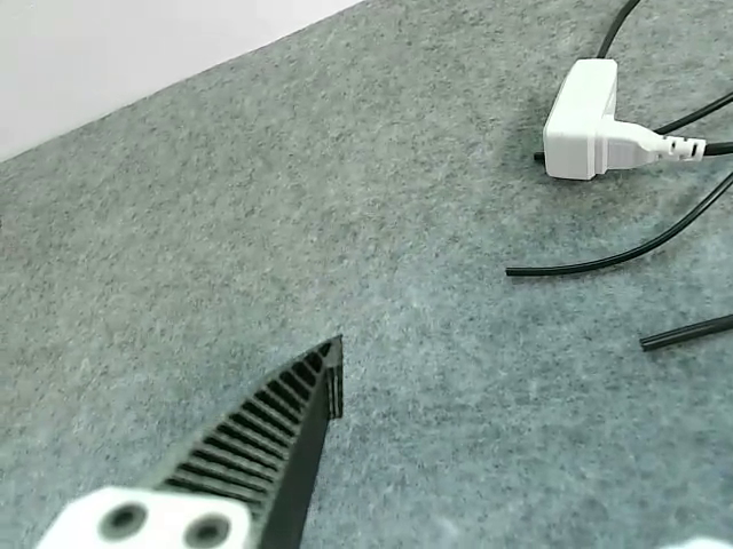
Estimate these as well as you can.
farther-by the surface at x=521, y=111 vs the white plug at x=641, y=142 ... 2.5 inches
the surface at x=668, y=88 observed depth ... 9.4 inches
spatial distance the white plug at x=641, y=142 to the surface at x=211, y=111 ... 11.0 inches
